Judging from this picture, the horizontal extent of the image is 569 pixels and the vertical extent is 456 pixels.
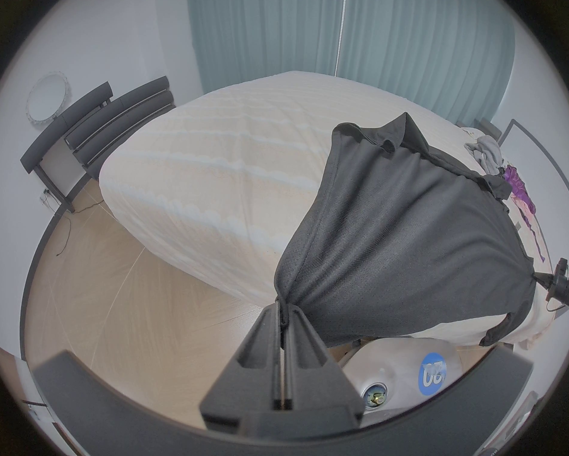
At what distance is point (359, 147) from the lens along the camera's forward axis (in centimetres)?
20.7

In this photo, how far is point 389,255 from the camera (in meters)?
0.116

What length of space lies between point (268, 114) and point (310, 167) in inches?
7.59

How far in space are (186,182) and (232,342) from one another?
47.9 centimetres

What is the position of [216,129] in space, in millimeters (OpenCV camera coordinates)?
(-121, -177, 238)

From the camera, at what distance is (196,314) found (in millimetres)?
441

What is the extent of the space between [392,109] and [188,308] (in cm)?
103.1

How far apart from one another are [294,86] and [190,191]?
0.600 meters

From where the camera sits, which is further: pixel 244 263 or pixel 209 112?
pixel 209 112

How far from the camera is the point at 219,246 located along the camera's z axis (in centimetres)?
16.9

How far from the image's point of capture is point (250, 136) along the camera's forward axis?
22.2 centimetres

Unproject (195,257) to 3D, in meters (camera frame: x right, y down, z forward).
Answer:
(-0.143, 0.047, 0.229)

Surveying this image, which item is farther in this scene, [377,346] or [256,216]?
[377,346]

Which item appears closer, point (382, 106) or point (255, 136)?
point (255, 136)

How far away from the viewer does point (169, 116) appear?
30.6 centimetres

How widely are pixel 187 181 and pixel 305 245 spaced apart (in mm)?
165

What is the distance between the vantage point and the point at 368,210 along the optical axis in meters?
0.141

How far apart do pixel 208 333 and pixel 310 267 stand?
0.505m

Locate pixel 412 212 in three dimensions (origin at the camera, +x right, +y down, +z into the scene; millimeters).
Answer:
(135, -16, 135)

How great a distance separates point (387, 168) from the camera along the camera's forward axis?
0.600ft

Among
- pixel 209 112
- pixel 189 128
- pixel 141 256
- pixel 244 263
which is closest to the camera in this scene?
pixel 244 263

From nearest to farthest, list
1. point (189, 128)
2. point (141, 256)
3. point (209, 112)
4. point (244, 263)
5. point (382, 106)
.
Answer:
point (244, 263) < point (189, 128) < point (209, 112) < point (382, 106) < point (141, 256)

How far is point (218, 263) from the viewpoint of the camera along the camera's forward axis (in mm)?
209
